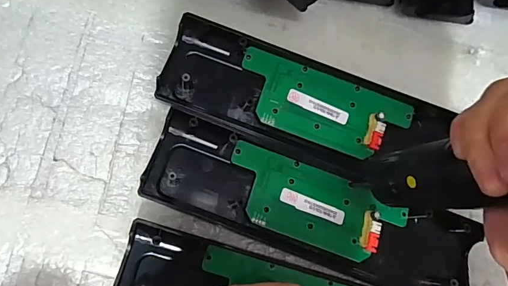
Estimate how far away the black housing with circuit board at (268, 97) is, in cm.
29.2
